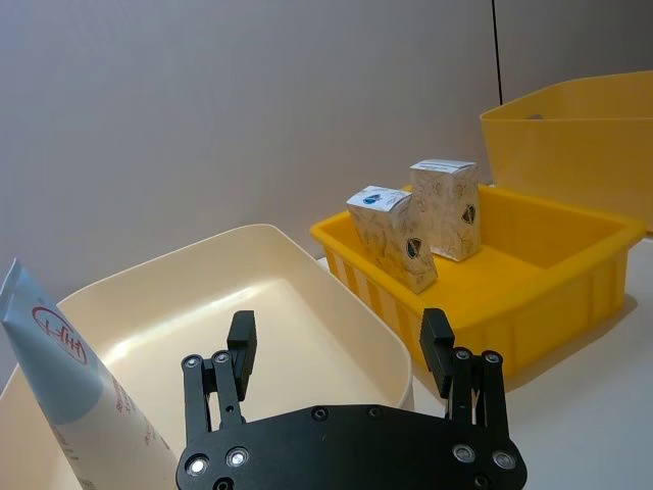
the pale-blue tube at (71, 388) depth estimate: 181 mm.
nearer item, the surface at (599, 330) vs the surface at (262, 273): The surface at (599, 330).
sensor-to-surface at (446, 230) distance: 418 mm.
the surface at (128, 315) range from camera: 441 mm.
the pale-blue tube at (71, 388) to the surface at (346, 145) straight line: 395 mm.
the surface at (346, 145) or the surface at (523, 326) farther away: The surface at (346, 145).
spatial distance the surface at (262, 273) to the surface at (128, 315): 155 mm.
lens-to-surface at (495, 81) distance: 557 mm.
